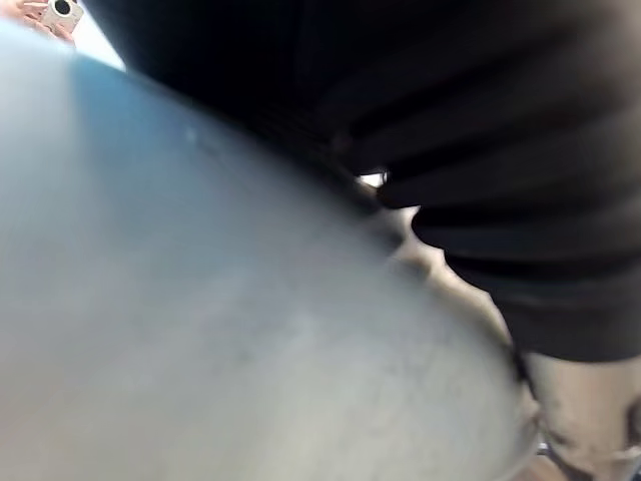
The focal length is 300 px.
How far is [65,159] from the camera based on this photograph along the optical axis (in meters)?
0.082

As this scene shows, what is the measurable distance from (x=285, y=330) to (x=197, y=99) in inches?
3.11

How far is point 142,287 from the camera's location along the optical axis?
0.225ft

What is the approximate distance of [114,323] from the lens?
0.064m

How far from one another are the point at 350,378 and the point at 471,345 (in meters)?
0.044

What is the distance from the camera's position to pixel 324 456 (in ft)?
0.274

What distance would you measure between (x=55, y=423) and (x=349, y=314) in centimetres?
6.8

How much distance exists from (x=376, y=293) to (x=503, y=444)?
6.7 cm

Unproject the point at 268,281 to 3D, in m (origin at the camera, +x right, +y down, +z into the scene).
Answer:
(-0.019, 0.010, 0.096)

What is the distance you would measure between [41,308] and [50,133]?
1.91 inches

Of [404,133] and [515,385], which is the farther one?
[515,385]

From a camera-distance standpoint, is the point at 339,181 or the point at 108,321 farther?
the point at 339,181

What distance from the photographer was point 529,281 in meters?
0.080

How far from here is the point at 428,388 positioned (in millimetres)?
96

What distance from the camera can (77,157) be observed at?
0.274 feet

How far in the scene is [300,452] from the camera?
0.259 ft

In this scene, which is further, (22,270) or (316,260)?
(316,260)

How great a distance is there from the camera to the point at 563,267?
7.7 cm

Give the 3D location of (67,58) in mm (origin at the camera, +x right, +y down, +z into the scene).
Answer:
(-77, -56, 88)

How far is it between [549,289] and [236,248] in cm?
9.0

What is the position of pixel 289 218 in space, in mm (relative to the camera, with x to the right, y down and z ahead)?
(-14, -11, 108)
